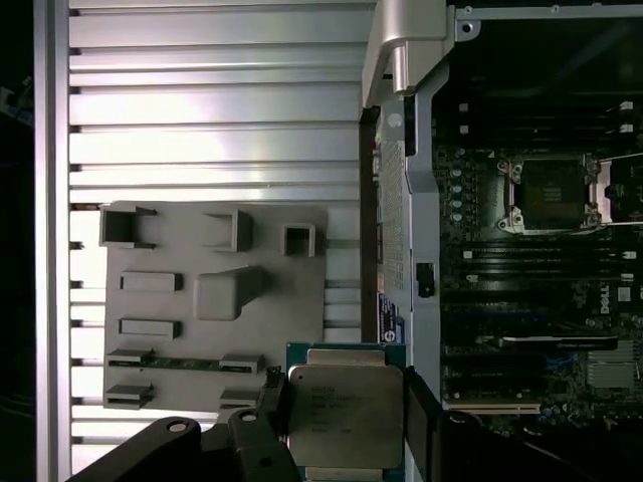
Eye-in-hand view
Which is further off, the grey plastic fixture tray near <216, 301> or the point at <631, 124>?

It's the point at <631, 124>.

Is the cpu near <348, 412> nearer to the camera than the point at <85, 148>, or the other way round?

The cpu near <348, 412> is closest.

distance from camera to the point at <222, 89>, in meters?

It's 0.398 m away.

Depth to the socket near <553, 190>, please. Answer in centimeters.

37.1 cm or so.

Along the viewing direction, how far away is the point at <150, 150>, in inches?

Roughly 15.8 in from the viewpoint.

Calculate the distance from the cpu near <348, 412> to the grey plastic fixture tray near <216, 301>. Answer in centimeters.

Roughly 13.6 cm in a straight line.

